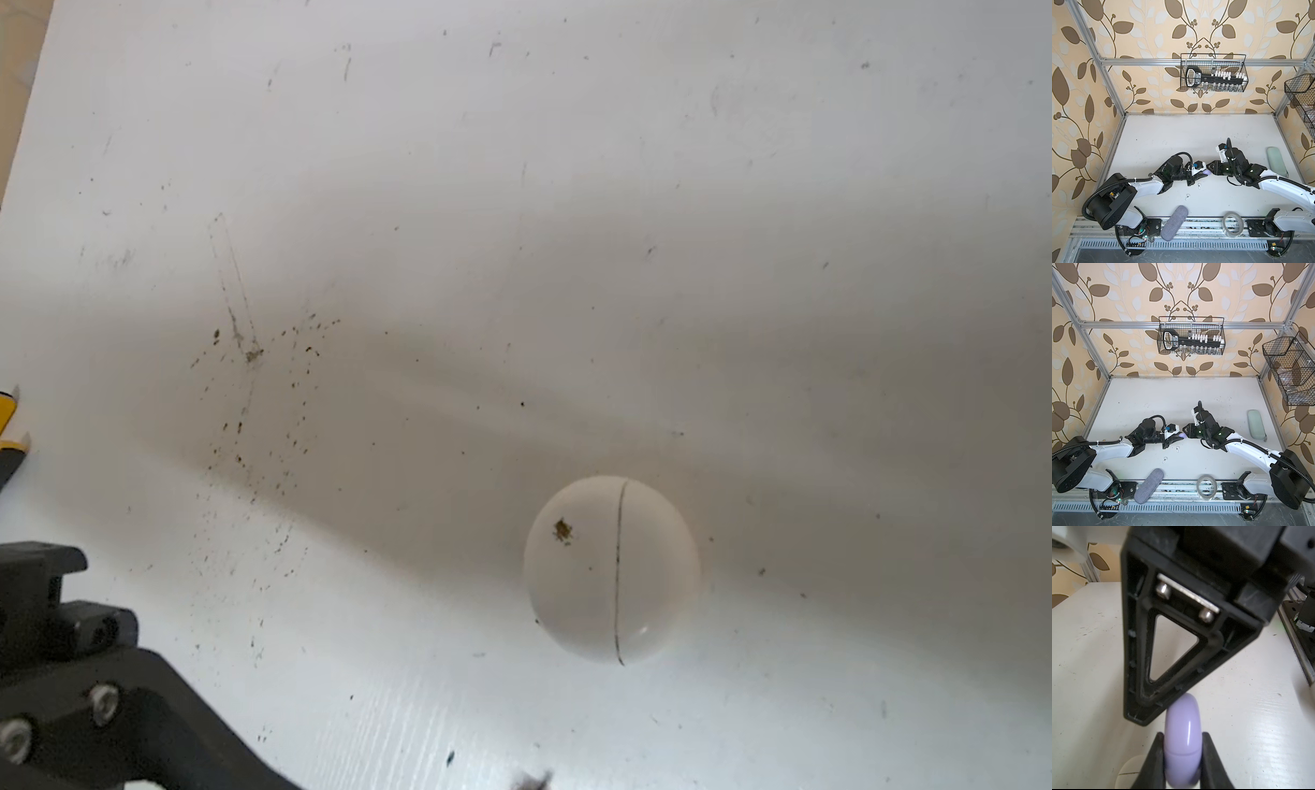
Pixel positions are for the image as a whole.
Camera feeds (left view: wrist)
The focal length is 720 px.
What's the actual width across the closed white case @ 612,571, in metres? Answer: The physical width of the closed white case @ 612,571 comes out to 0.047 metres.
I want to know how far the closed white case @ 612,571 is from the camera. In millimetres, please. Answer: The camera sees the closed white case @ 612,571 at a depth of 194 millimetres.
